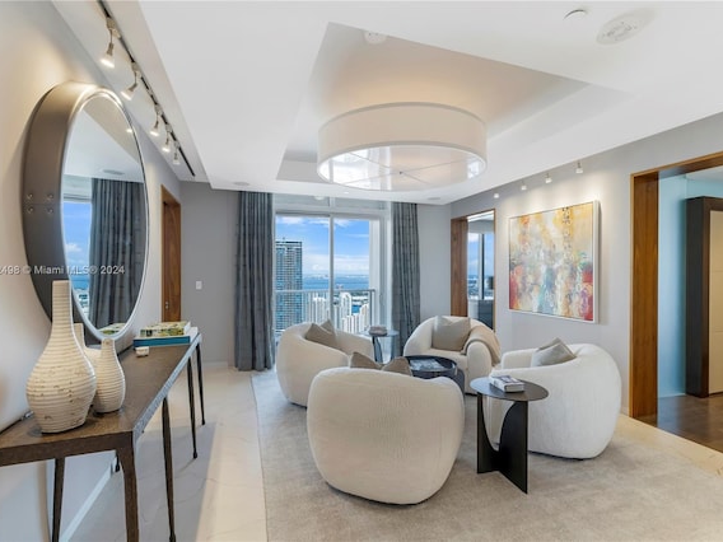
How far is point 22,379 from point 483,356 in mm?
3597

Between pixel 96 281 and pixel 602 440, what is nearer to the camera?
pixel 96 281

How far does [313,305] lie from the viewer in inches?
246

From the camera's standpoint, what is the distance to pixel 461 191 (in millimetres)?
5293

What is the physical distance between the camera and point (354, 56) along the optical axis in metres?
2.44

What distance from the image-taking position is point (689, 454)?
2.86 meters

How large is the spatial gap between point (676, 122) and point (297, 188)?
3875 mm

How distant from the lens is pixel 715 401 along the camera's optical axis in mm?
4125

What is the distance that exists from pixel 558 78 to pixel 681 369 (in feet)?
12.1

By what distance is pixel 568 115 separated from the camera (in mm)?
2948

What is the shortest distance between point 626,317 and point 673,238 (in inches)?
53.0

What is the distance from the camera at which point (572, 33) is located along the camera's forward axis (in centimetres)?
172

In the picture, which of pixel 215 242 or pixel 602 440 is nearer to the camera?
pixel 602 440

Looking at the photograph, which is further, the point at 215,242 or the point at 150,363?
the point at 215,242

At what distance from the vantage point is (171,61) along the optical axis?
1961mm

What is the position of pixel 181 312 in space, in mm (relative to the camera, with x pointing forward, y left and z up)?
(5388, 2460, -567)

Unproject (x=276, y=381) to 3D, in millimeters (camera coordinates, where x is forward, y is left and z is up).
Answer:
(4910, 1056, -1381)

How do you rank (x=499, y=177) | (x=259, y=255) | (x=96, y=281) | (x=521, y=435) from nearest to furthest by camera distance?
(x=96, y=281)
(x=521, y=435)
(x=499, y=177)
(x=259, y=255)

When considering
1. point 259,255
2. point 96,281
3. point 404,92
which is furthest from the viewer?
point 259,255

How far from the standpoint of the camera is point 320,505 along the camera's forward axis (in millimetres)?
2287

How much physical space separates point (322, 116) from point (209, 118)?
106 centimetres

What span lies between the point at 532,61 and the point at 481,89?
98cm

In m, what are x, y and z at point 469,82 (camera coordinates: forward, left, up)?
(2.78, -0.77, 1.35)
